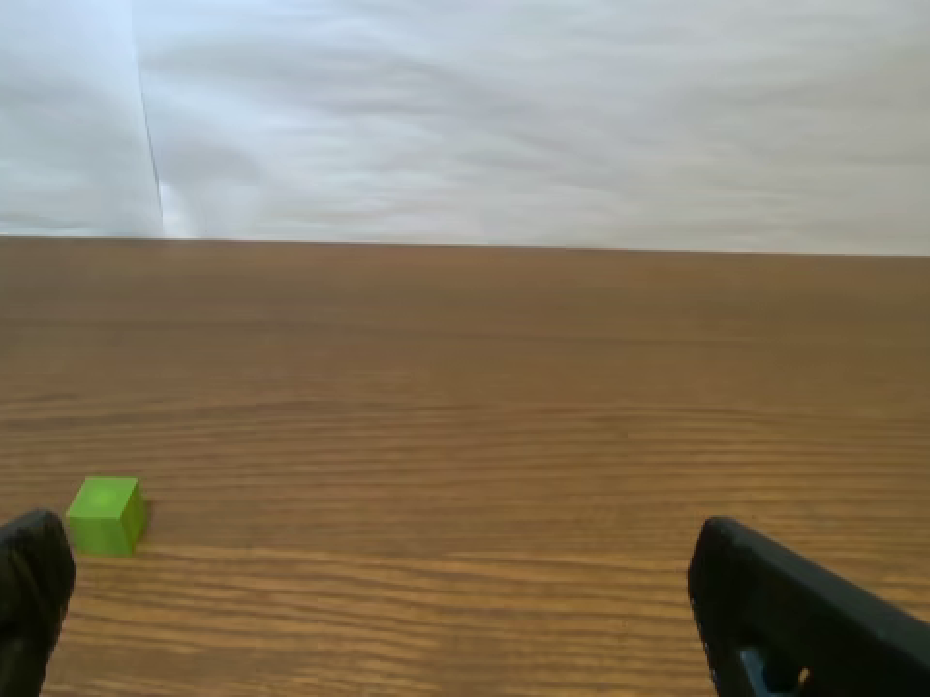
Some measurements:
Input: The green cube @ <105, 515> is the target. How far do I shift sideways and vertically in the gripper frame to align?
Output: Move the gripper 0.133 m left and 0.137 m down.
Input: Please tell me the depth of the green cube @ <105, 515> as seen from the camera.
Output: Somewhere near 0.302 m.
